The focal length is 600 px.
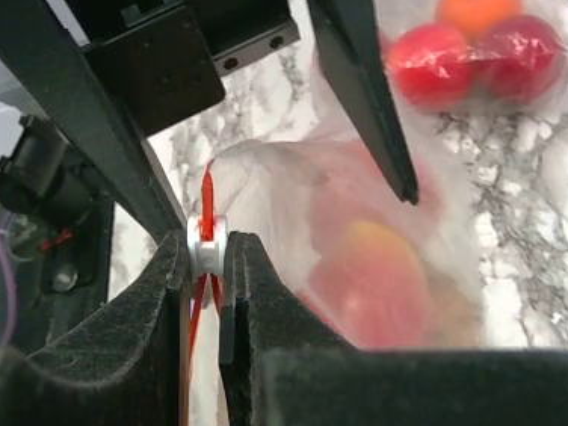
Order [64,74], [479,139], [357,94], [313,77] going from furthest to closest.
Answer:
[313,77] > [479,139] > [357,94] > [64,74]

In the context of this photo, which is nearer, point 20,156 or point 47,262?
point 20,156

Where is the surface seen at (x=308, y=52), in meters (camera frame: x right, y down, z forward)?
(0.028, -0.181, 0.662)

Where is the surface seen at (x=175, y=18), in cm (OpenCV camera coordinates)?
(-3.6, -6.5, 19.4)

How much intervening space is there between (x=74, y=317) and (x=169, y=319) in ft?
1.85

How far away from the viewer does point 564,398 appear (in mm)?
35

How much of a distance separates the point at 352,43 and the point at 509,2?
16.18 inches

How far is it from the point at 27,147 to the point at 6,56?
435 millimetres

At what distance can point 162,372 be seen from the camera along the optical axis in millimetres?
71

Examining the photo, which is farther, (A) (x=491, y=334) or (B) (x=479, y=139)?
(B) (x=479, y=139)

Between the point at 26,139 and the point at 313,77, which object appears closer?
the point at 26,139

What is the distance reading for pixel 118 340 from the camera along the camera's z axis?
8.1 centimetres

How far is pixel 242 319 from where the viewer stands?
91 mm

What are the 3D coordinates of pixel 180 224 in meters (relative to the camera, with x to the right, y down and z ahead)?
(-0.032, 0.003, 0.183)

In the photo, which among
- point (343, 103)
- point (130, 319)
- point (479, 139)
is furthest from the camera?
point (479, 139)

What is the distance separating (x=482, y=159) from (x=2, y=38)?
0.45m

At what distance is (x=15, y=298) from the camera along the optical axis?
0.65m

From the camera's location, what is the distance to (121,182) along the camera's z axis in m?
0.17

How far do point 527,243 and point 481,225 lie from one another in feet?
0.12

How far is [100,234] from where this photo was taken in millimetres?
643

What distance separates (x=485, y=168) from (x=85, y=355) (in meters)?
0.50

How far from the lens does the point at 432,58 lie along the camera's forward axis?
1.659ft

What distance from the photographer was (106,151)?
172 mm
